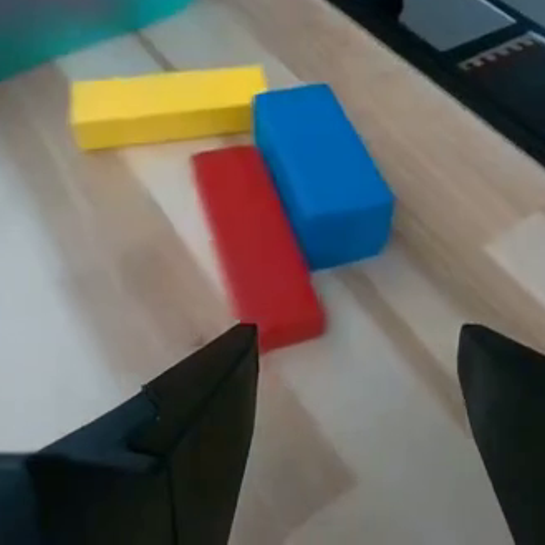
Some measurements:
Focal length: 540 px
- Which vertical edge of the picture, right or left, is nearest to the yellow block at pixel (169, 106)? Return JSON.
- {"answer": "left"}
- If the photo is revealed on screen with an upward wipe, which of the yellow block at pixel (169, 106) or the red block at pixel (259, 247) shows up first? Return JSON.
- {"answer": "the red block"}
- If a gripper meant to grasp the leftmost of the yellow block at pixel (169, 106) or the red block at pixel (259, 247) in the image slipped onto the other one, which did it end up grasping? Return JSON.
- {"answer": "the red block"}
